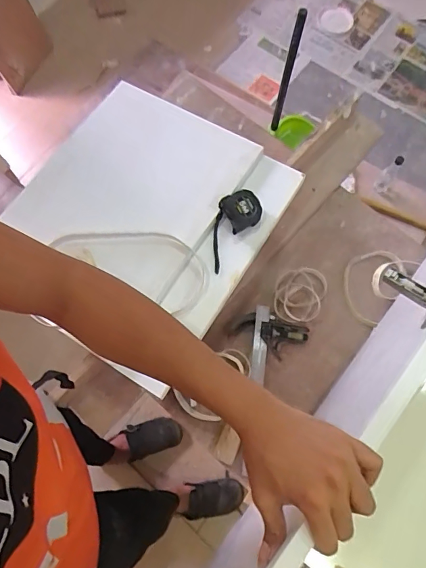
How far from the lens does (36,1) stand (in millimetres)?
2039

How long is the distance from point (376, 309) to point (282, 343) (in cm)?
20.6

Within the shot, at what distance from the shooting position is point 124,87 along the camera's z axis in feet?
2.93

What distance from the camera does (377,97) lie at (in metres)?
2.03

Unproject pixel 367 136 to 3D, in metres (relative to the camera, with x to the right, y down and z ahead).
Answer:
(0.348, -0.333, 0.974)

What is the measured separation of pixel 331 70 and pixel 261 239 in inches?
66.97

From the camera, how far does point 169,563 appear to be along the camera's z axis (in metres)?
1.37

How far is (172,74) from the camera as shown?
76.29 inches

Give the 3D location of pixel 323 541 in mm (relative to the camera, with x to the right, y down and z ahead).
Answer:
(103, 240, 403)

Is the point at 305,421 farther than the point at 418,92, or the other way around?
the point at 418,92

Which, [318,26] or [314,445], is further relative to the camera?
[318,26]

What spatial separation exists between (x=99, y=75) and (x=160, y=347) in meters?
1.98

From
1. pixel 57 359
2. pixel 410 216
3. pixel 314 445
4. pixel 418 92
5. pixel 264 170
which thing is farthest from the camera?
pixel 418 92

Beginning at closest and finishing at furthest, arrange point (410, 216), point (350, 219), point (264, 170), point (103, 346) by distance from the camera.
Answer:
1. point (103, 346)
2. point (264, 170)
3. point (350, 219)
4. point (410, 216)

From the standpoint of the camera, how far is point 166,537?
1.40m

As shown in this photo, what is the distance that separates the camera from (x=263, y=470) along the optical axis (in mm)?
420

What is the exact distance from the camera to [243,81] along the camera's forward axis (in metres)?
2.05

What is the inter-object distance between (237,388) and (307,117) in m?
1.74

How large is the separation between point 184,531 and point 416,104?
2.00 m

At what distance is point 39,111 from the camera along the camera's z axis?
1.96m

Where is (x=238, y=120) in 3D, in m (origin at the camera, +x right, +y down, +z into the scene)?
(0.061, -0.396, 1.043)

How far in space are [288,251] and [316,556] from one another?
55.1 cm

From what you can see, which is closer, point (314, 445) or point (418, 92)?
point (314, 445)
